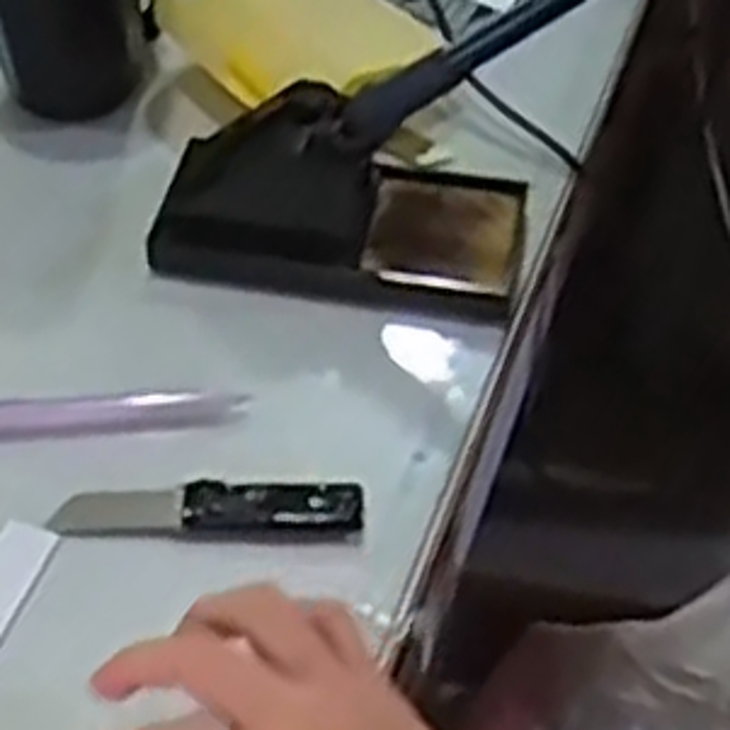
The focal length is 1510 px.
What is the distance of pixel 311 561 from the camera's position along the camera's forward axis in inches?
22.62

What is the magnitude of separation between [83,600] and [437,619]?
60.1cm

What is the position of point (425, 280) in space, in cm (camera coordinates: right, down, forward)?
(2.6, -3.7, 65.5)

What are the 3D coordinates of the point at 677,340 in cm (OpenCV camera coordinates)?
(31.5, -2.5, 153.0)

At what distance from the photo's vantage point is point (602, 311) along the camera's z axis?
4.991ft

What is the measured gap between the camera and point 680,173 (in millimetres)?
1311

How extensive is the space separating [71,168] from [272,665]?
325 mm

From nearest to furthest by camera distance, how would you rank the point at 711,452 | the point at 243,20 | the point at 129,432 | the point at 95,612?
1. the point at 95,612
2. the point at 129,432
3. the point at 243,20
4. the point at 711,452

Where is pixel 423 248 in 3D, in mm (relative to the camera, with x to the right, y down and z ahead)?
(26, -51, 667)

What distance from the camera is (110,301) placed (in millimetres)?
662

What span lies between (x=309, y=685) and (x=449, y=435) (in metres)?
0.16

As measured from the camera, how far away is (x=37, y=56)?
707mm

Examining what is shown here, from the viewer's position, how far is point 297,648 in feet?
1.58

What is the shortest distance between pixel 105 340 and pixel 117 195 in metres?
0.09

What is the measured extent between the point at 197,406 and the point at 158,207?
0.360 ft

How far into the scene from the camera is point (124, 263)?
2.209 feet

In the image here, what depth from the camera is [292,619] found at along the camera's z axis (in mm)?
487

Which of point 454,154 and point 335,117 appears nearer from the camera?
point 335,117

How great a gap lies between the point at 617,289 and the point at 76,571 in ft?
3.31

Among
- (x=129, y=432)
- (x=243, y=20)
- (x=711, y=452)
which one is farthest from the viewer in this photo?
(x=711, y=452)

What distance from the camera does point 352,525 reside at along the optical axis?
1.905 ft

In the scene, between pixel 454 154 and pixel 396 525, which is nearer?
pixel 396 525

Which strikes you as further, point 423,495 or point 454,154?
point 454,154
